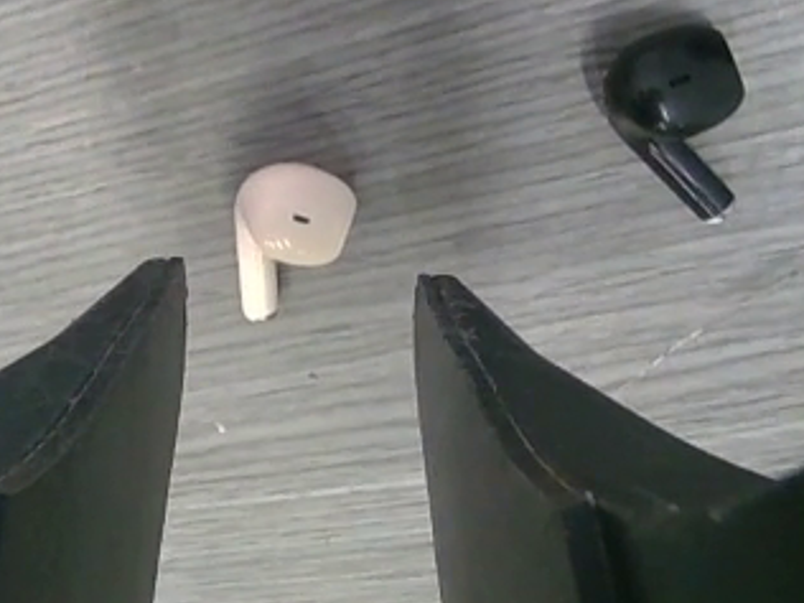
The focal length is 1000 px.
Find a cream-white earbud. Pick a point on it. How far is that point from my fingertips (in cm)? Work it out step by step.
Where the fingertips would meet: at (295, 302), depth: about 14.9 cm
Cream-white earbud: at (296, 209), depth: about 15.0 cm
Ahead = object depth - fingertip depth = 15.0 - 14.9 = 0.1 cm
Right of the fingertips: about 0.0 cm
Down from the fingertips: about -1.4 cm
Straight-line distance = sqrt(ahead^2 + right^2 + down^2) = sqrt(0.1^2 + 0.0^2 + (-1.4)^2) = 1.4 cm
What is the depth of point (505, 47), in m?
0.142
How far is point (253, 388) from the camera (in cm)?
17.9
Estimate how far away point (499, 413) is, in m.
0.091
